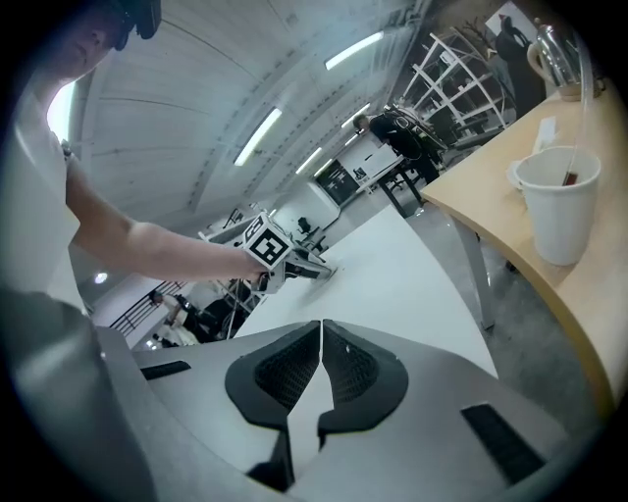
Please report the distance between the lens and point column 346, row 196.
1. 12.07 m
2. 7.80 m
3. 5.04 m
3.
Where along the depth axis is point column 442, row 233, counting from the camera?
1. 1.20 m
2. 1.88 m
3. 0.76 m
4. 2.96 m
1.
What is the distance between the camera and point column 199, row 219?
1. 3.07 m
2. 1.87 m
1.
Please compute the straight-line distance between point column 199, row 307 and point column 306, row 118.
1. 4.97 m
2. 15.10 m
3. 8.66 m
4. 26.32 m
1.
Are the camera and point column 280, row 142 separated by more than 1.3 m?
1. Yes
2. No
1.
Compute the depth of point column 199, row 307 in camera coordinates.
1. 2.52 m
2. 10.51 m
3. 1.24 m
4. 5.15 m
1.
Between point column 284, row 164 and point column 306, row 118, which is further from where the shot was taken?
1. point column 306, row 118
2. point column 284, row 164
2.
